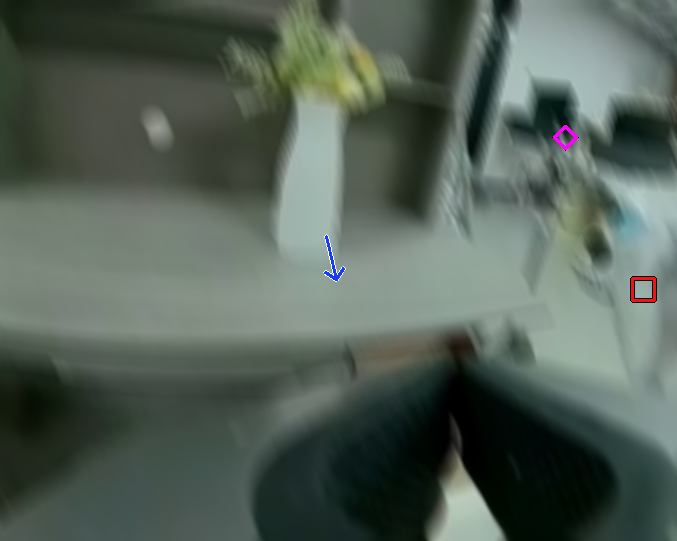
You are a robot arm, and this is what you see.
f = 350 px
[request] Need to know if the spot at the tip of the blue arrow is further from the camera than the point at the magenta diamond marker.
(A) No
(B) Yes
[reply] (A) No
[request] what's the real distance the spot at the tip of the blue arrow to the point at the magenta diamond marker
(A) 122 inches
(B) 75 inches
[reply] (A) 122 inches
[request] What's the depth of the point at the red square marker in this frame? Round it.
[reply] 5 inches
